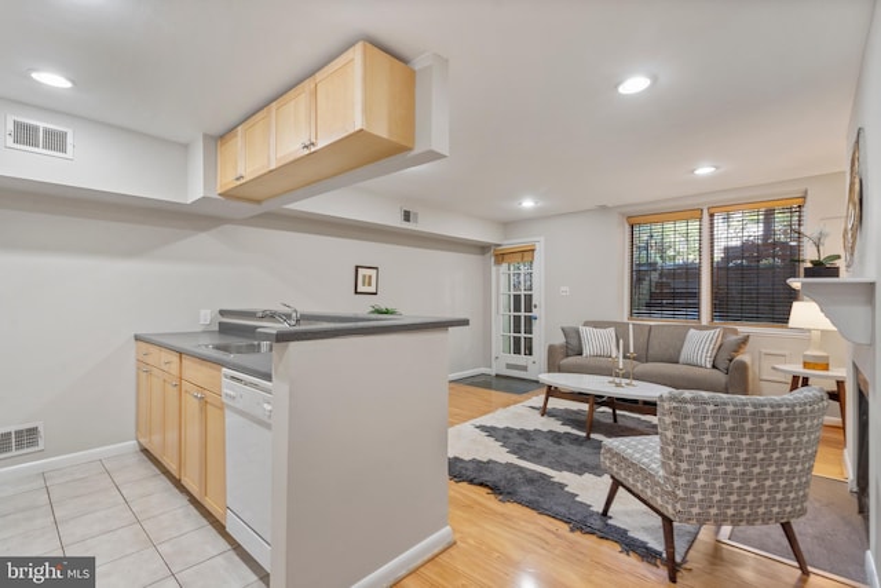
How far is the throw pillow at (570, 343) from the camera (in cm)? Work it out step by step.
Edge pixels: (569, 325), (574, 355)
True span ≈ 38.5 cm
Span in pixels = sqrt((574 - 569)^2 + (355 - 325)^2) = 30 px
Focal length ≈ 390 px
Depth = focal length * true span / span in pixels = 390 * 38.5 / 30 = 500.5 cm
